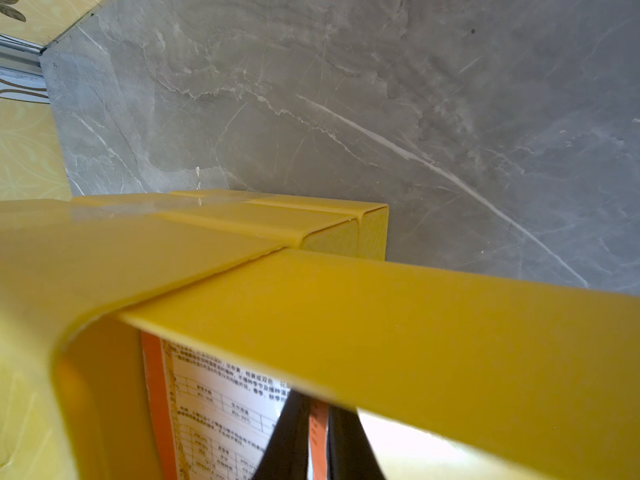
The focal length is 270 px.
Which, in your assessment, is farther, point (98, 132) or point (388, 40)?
point (98, 132)

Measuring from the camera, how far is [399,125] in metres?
0.224

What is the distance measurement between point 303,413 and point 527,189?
0.679 ft

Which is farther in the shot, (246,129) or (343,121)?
(246,129)

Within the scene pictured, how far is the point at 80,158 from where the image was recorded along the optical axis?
45.6 centimetres

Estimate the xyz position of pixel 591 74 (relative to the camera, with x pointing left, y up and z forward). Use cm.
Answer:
(-16.6, 9.5, 17.2)

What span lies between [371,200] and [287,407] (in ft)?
0.632

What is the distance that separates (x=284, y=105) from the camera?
26.6cm

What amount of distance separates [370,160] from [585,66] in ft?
0.459

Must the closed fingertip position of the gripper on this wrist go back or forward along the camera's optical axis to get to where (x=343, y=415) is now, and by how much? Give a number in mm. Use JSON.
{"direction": "back", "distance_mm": 21}

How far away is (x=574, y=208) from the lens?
18.7 cm

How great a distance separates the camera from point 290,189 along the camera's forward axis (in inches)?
11.05

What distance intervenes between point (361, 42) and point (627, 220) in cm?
21.7

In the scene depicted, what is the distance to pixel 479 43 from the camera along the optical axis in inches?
7.58

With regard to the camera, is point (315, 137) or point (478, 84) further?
point (315, 137)

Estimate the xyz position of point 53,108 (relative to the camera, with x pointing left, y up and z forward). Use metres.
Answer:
(0.485, 0.223, 0.466)

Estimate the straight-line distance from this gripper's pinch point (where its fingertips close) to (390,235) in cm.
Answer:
17.2

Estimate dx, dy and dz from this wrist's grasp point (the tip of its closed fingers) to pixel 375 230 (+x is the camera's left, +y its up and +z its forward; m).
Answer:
(-0.045, 0.058, 0.114)

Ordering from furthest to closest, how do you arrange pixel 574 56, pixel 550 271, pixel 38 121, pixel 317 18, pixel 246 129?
pixel 38 121 > pixel 246 129 > pixel 317 18 > pixel 550 271 > pixel 574 56

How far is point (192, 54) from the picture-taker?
30.5cm

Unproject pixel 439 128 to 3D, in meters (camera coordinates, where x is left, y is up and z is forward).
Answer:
(-0.092, 0.080, 0.212)

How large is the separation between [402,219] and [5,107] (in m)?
0.709

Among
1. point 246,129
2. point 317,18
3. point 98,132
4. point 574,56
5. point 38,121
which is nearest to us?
point 574,56

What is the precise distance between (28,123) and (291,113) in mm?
580

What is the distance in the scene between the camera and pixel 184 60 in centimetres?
31.2

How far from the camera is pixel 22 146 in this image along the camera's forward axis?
48.3 cm

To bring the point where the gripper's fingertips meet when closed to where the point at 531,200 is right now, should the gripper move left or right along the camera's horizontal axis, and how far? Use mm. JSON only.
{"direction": "right", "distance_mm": 152}
